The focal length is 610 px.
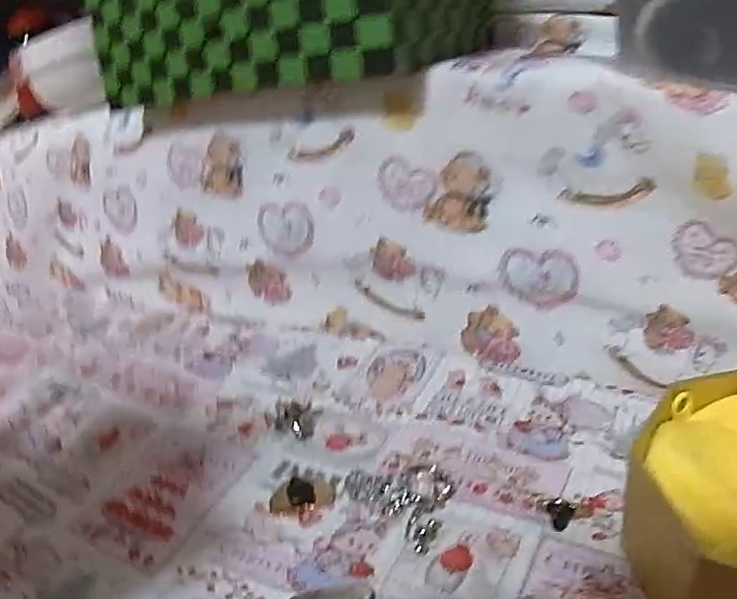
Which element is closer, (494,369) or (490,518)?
(490,518)

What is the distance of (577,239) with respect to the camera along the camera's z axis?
0.796 ft

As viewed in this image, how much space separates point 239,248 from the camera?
0.34 metres

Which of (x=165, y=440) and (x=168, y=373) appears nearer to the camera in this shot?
(x=165, y=440)

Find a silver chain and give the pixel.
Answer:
(403, 492)

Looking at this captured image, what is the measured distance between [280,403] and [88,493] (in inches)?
3.87

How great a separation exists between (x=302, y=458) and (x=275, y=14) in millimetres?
188

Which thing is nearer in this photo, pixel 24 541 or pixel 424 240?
pixel 24 541

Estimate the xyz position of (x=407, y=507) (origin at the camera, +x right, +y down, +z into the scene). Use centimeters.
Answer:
(1.4, 7.4, 20.7)

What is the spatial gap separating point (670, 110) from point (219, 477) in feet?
0.74

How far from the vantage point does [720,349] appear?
228 millimetres

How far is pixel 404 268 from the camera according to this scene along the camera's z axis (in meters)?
0.29

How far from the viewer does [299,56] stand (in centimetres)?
24.2

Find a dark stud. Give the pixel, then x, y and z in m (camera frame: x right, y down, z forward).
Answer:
[560, 512], at (0.067, 0.072, 0.191)

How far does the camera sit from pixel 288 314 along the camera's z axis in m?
0.34

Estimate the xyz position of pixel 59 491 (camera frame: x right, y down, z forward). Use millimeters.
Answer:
(-140, 76, 235)

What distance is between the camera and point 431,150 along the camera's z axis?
0.26 meters

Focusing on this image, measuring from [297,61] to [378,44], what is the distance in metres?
0.04

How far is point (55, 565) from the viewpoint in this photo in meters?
0.20
